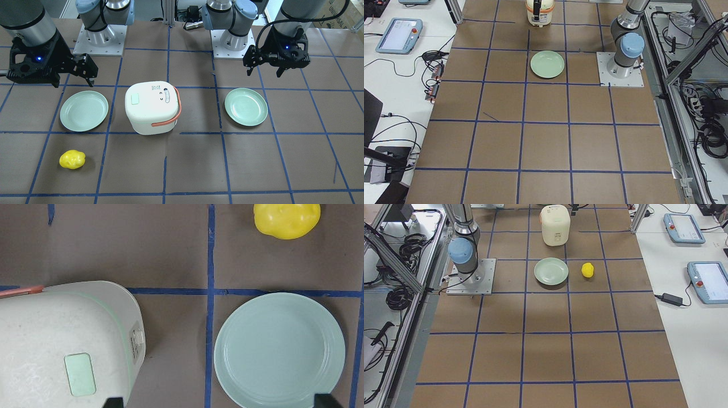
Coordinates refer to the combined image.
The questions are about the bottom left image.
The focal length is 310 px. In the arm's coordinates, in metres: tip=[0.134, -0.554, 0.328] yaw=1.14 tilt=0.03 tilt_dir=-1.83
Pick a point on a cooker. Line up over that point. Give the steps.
Cooker: at (52, 364)
Going straight down, the gripper lands at: (209, 305)
Offset right in the picture ≈ -0.161 m
Offset up in the picture ≈ -0.029 m
Picture right, in the arm's axes = (cos(yaw), sin(yaw)) = (cos(1.14), sin(1.14)) = (0.418, 0.909)
Picture up, in the arm's axes = (-sin(yaw), cos(yaw)) = (-0.909, 0.418)
Move = offset right · picture right + offset up · picture up = -0.161 · (0.418, 0.909) + (-0.029) · (-0.909, 0.418) = (-0.041, -0.158) m
Goal = tip + move = (0.134, -0.554) + (-0.041, -0.158) = (0.093, -0.712) m
Distance to move = √((-0.041)² + (-0.158)²) = 0.163 m
Lined up before moving (within 0.02 m)? 0.163 ≥ 0.02, so no
